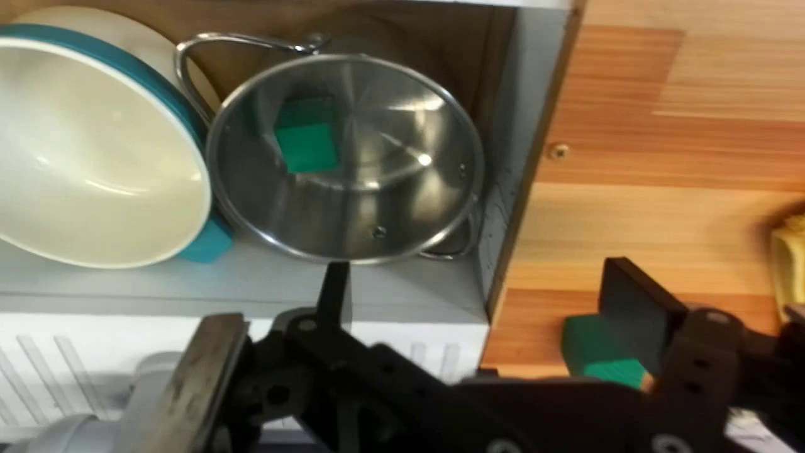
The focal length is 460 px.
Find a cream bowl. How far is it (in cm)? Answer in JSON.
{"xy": [95, 158], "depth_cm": 25.7}
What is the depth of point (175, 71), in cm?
21.5
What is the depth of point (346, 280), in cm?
13.7
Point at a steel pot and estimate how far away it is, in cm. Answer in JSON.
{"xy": [409, 207], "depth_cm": 26.4}
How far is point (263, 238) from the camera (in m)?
0.246
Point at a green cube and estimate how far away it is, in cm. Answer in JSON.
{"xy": [308, 138], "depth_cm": 23.8}
